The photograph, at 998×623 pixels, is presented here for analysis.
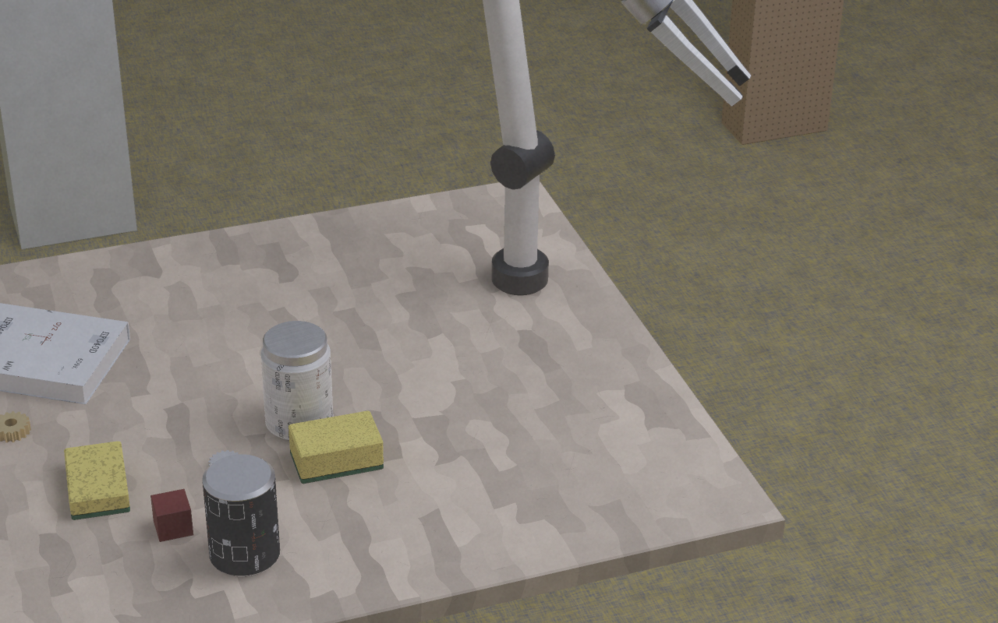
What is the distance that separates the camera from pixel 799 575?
308.8 cm

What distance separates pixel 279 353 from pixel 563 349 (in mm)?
391

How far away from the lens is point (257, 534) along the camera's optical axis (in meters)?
1.961

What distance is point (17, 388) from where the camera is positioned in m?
2.244

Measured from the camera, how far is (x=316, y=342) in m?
2.134

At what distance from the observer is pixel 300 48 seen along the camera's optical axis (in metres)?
4.626

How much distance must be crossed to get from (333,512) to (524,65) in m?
0.593

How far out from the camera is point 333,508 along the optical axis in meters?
2.085

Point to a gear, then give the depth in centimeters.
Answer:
(14, 427), 217.4 centimeters

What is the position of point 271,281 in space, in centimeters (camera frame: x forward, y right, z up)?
(245.4, -29.1, 3.8)

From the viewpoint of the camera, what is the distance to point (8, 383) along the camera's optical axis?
88.34 inches

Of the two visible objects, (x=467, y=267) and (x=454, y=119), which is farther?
(x=454, y=119)

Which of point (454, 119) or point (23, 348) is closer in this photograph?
point (23, 348)

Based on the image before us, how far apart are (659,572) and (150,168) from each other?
1629mm

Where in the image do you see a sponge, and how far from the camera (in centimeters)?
(96, 480), 207.6 centimeters

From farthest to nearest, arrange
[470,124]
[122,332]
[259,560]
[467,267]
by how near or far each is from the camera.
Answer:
[470,124], [467,267], [122,332], [259,560]

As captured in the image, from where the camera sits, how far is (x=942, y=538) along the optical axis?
10.396 feet

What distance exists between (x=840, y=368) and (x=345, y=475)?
64.84 inches

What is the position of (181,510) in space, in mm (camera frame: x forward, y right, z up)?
(2022, -335, -210)
